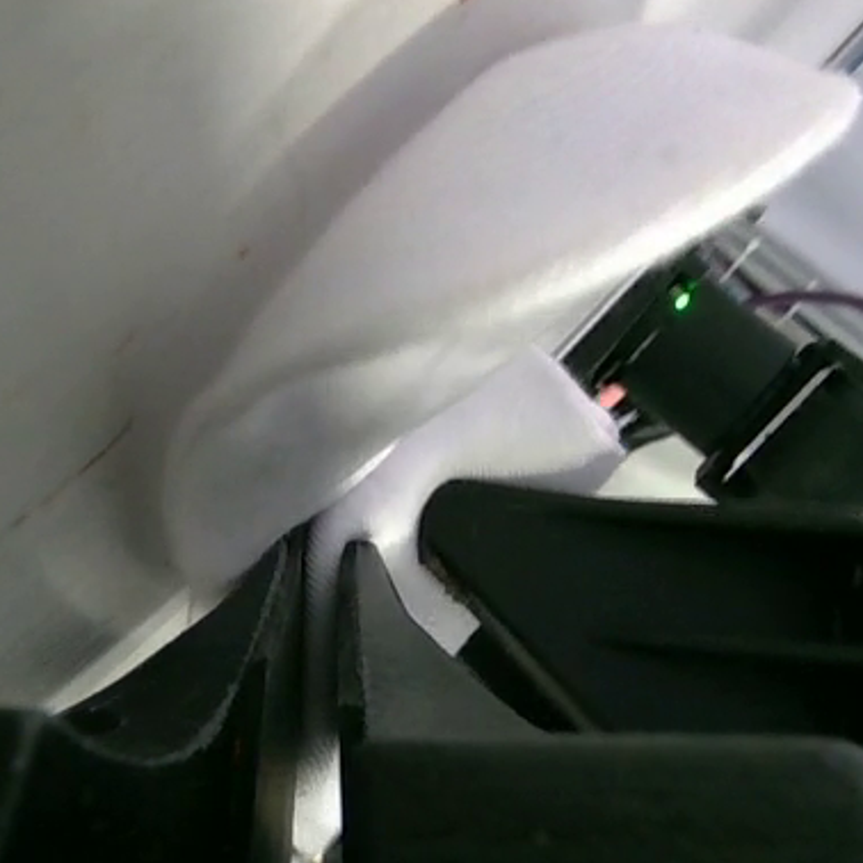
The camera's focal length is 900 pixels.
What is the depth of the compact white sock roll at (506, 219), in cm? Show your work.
Actual span ≈ 7.0 cm
Edge pixels: (168, 462), (749, 46)
Span in pixels = √((749 − 168)² + (462 − 46)²) = 715 px
Distance from the camera = focal length × actual span ÷ span in pixels = 900 × 7.0 ÷ 715 = 8.8 cm
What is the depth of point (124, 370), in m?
0.071
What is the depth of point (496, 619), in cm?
14.9
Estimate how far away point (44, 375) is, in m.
0.062
